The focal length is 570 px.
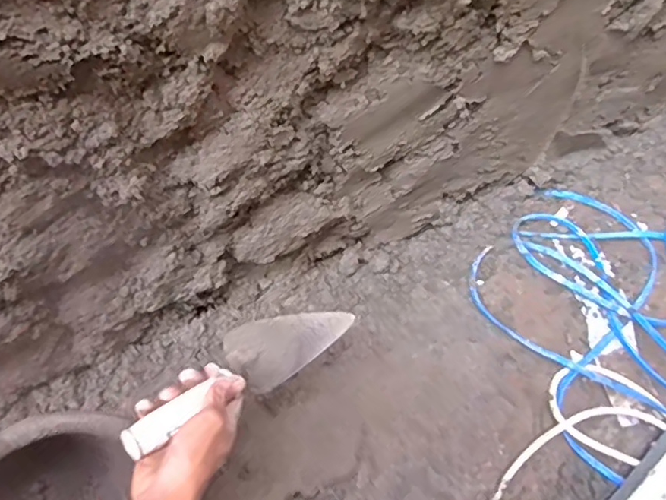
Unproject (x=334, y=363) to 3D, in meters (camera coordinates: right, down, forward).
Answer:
(0.002, 0.159, 0.797)

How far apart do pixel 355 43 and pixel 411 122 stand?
0.16 meters

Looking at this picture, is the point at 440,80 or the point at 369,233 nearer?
the point at 440,80

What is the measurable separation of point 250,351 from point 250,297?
21.3 centimetres

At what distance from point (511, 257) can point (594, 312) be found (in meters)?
0.14

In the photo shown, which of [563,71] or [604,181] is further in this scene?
[604,181]

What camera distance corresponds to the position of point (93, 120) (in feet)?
1.56

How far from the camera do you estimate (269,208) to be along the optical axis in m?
0.69

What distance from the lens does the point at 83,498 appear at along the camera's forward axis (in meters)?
0.65

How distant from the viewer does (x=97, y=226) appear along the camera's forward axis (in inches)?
23.02

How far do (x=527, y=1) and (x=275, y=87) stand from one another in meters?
0.29

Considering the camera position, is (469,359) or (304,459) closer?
(304,459)

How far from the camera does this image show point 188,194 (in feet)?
1.97

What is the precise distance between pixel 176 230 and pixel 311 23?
0.29 m

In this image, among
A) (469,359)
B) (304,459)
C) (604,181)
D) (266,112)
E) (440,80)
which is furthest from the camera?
(604,181)

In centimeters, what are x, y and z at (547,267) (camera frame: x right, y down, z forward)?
(33.4, 2.6, 88.4)

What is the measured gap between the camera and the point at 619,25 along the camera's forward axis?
28.95 inches

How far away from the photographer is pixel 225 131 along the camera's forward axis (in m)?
0.56

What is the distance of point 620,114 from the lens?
37.23 inches

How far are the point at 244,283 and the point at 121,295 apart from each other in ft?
0.58

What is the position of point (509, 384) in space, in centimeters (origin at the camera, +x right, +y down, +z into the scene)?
(24.7, 18.9, 79.9)

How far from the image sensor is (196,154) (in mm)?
569

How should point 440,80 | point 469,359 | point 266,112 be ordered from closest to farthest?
1. point 266,112
2. point 440,80
3. point 469,359
